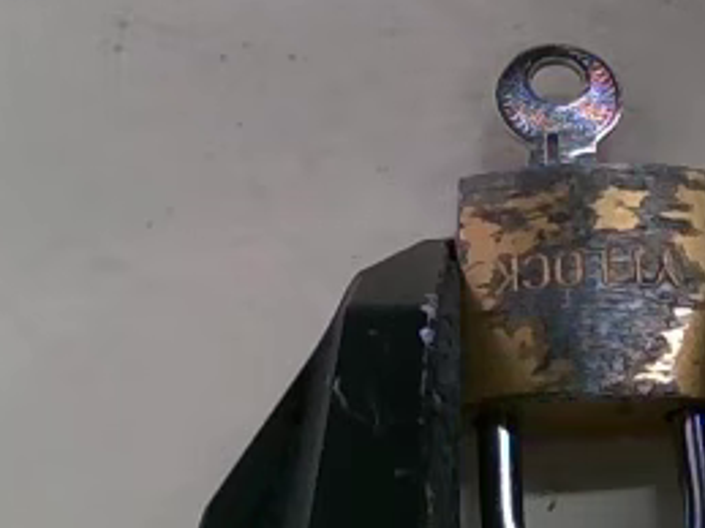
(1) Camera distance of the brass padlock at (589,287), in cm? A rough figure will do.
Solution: Looks like 9 cm.
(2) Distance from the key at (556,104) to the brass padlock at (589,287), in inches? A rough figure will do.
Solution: Just about 1 in.
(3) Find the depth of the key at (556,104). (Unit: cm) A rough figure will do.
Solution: Roughly 11 cm from the viewpoint.
